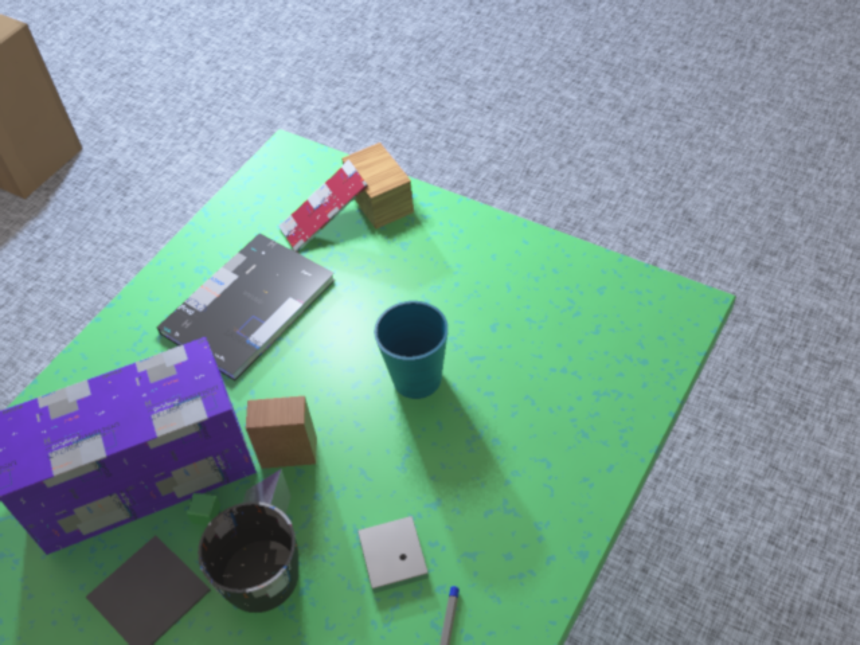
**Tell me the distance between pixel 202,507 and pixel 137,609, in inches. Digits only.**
4.4

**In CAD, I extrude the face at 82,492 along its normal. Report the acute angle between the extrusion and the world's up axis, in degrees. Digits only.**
90

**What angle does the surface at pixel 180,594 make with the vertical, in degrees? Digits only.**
90

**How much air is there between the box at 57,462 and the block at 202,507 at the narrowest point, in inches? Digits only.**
0.3

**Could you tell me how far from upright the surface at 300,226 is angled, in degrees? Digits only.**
61

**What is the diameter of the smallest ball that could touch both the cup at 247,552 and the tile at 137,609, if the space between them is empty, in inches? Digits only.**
0.4

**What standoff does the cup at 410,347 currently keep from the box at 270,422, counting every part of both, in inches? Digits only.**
3.6

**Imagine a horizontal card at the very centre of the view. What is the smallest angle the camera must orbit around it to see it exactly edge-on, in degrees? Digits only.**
52

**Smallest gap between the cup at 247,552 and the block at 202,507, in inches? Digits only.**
1.3

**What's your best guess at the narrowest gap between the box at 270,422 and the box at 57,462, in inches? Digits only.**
0.2

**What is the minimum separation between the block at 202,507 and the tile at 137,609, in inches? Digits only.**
1.3

